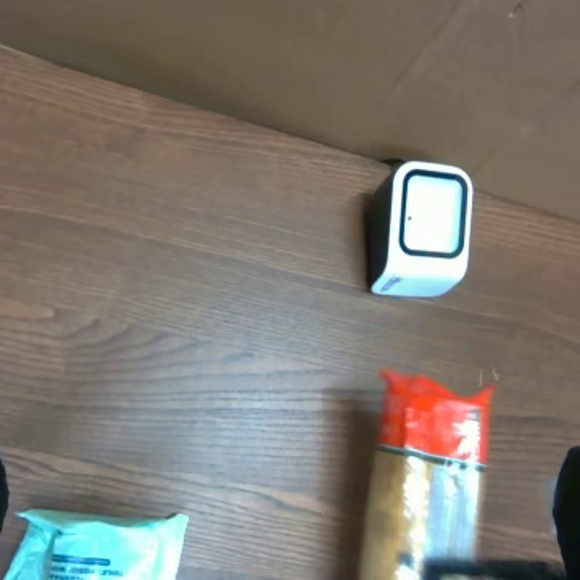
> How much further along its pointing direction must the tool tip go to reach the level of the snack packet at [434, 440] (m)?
roughly 0.258 meters
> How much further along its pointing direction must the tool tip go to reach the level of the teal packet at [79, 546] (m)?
roughly 0.204 meters
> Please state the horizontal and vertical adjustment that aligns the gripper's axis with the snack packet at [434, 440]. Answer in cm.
right 13.0 centimeters, down 22.4 centimeters
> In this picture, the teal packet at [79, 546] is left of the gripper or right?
left
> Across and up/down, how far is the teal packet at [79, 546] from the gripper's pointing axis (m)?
left 0.151 meters, down 0.283 meters
